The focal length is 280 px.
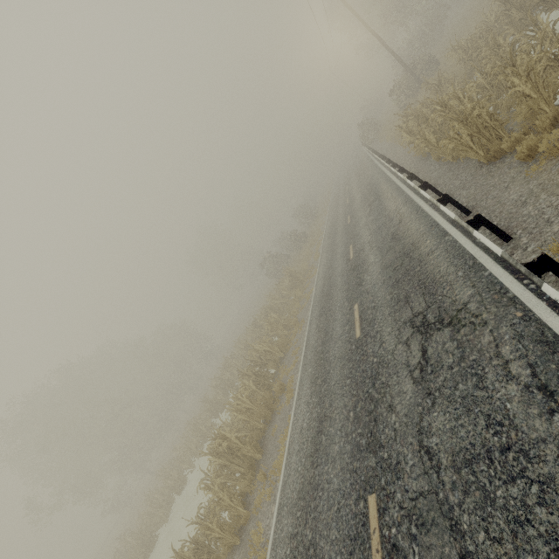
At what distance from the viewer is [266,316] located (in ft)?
72.6

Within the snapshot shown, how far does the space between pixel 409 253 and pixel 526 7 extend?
37.6 ft

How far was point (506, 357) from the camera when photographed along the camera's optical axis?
4020 millimetres

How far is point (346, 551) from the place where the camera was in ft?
14.5

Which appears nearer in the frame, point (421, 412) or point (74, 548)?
point (421, 412)

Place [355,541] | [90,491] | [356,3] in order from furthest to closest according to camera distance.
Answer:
[356,3] > [90,491] > [355,541]

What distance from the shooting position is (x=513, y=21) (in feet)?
38.2

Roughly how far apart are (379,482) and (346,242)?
1281 cm

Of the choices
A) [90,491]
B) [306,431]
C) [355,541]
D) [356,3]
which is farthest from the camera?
[356,3]

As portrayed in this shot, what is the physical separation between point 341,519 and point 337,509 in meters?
0.20

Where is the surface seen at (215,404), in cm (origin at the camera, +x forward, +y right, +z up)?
(2188, -502, -981)

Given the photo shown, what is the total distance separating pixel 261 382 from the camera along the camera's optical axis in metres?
13.8

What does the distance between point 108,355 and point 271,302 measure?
30142 millimetres

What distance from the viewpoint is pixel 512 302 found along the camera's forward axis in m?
4.48

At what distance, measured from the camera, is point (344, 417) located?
21.3 ft

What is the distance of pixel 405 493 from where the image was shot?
4098 millimetres

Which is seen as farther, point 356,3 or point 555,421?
point 356,3

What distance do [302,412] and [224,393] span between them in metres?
16.2

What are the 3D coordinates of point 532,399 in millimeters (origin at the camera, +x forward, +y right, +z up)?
(3428, 3101, -1473)

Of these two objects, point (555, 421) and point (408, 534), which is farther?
point (408, 534)

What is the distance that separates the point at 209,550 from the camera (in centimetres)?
936

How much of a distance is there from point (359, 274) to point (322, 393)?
194 inches
